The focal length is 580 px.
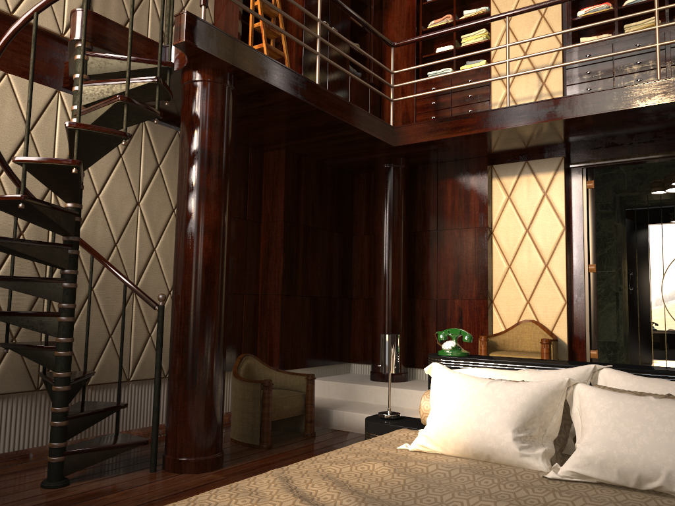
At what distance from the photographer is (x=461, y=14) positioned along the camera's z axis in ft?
18.4

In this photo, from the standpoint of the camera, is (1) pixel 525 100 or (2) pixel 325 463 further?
(1) pixel 525 100

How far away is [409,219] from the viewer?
5.34 meters

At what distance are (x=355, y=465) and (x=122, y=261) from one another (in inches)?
100

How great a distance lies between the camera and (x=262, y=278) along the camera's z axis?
4.87 meters

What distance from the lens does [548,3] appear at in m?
4.17

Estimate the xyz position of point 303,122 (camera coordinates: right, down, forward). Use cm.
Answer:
(-24, -94, 418)

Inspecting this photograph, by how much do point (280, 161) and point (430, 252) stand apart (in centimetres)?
154

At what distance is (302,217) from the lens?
5.02 metres

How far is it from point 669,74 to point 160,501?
14.7 ft

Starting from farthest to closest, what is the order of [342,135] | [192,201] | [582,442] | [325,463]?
[342,135] > [192,201] > [325,463] > [582,442]

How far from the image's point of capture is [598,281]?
596 centimetres

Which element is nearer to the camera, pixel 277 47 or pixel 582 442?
pixel 582 442

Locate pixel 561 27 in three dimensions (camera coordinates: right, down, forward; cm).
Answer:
(184, -186, 482)

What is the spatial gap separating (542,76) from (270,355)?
3.22m

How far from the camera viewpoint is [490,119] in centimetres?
431

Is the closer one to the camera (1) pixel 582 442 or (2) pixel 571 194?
(1) pixel 582 442

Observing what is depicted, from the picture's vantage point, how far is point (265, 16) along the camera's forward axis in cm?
495

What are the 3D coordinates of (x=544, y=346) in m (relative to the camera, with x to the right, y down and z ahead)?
(1.47, 0.67, 4.17)

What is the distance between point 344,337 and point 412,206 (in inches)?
54.1

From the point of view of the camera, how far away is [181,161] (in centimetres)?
328

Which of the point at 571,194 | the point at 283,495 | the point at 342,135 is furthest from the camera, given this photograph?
the point at 571,194

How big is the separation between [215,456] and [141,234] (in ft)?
5.24
